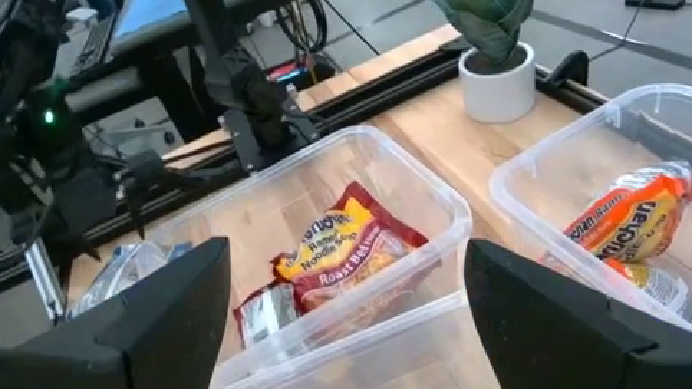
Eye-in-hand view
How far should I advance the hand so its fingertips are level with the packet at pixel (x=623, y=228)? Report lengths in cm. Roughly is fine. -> About 22 centimeters.
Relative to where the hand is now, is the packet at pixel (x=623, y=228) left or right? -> Right, that's it.
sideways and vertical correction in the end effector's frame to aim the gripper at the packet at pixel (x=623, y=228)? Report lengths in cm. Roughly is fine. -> Move the gripper 23 centimeters to the right and 10 centimeters down.
